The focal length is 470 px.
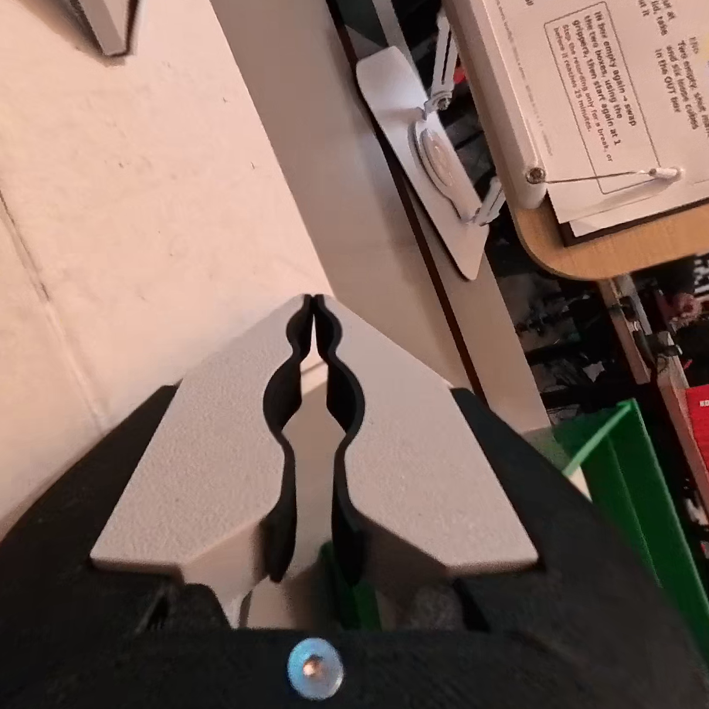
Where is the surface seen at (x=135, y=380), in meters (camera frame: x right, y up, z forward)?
(-0.052, -0.006, 0.108)

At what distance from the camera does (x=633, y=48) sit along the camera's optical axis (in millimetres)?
327

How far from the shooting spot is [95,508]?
6.8 centimetres

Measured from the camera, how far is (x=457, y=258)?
1.507 feet

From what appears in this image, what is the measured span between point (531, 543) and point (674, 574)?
39.4 centimetres

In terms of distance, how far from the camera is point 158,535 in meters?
0.065

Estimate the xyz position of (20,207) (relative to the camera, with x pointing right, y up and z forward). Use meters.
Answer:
(-0.074, 0.033, 0.096)

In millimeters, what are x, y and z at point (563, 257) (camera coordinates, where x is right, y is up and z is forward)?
(139, 68, 335)

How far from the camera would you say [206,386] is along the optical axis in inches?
3.63

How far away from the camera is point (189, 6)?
0.161 meters

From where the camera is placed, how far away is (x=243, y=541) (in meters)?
0.068

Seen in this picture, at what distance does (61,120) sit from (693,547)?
1.941 m

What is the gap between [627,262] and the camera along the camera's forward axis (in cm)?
33.1

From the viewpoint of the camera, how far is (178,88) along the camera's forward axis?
144 millimetres
